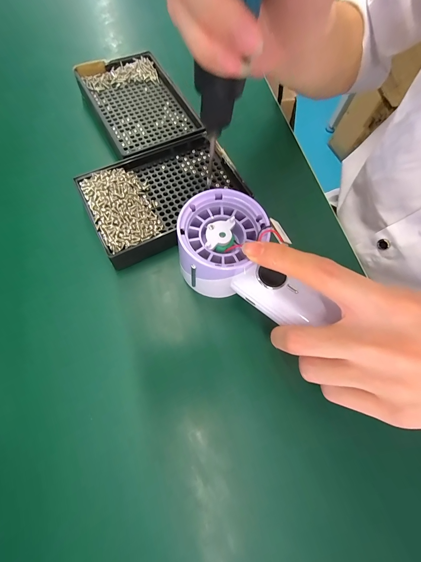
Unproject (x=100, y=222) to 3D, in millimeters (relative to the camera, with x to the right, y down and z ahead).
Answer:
(-88, -47, 206)

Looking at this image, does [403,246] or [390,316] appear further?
[403,246]

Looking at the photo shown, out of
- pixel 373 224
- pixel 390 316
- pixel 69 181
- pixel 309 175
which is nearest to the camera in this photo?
pixel 390 316

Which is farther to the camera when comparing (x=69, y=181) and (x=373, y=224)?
(x=69, y=181)

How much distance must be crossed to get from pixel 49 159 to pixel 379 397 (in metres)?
0.632

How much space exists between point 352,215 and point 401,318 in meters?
0.202

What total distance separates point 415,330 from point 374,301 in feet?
0.075

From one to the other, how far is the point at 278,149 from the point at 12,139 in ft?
1.425

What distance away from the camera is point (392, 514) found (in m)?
0.301

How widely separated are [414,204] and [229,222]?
0.579 ft

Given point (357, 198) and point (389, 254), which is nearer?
point (389, 254)

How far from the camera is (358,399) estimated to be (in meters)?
0.151

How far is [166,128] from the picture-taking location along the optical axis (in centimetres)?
26.3

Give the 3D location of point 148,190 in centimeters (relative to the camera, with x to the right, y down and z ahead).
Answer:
(-5.6, -8.2, 23.2)

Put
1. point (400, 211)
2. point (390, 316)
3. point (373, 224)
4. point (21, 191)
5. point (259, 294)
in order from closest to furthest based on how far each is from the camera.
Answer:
point (390, 316)
point (259, 294)
point (400, 211)
point (373, 224)
point (21, 191)

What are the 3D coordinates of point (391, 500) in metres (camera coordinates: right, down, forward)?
(0.225, 0.272, 0.318)

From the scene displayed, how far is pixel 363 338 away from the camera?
0.447ft

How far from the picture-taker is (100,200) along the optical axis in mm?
212

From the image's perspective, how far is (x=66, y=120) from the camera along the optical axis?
0.522 meters

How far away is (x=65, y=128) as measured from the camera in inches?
20.64

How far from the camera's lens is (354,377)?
0.145 m

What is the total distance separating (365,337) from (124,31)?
1.675ft

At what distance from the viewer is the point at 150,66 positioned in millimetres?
289
